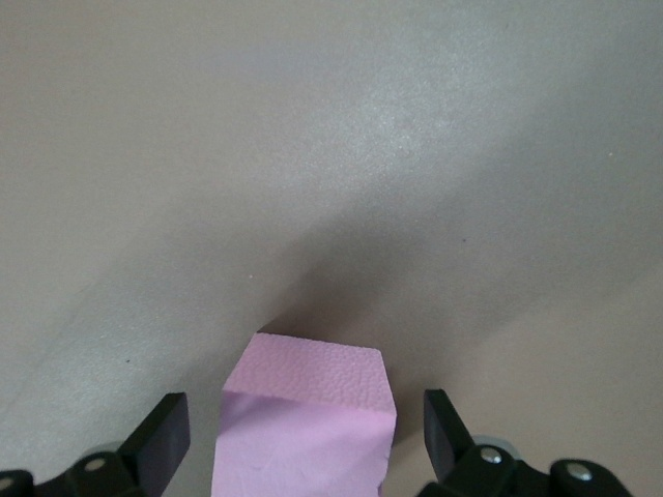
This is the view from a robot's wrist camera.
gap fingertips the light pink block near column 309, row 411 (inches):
1
